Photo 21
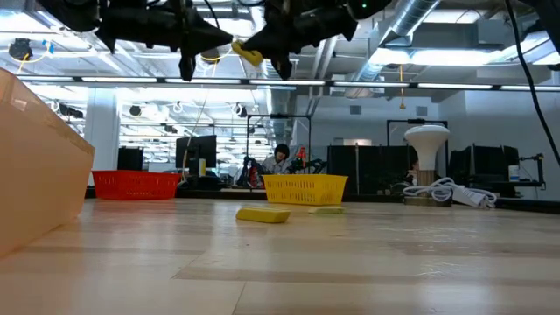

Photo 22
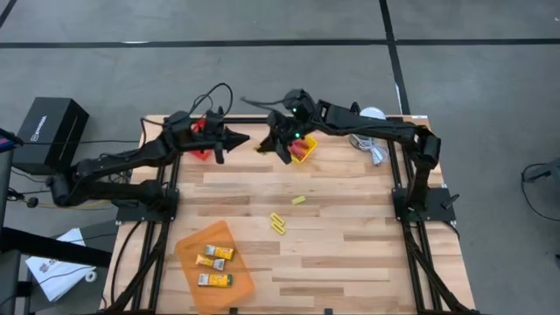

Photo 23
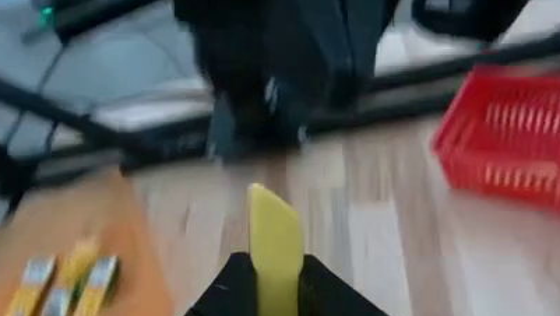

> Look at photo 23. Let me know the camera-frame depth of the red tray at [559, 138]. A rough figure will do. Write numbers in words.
four hundred forty-two millimetres
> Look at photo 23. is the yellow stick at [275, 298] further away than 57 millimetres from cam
yes
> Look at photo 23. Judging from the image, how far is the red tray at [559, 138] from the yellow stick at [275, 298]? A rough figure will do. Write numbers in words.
four hundred thirty-three millimetres
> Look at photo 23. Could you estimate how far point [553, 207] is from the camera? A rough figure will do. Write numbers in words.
three hundred ninety-seven millimetres
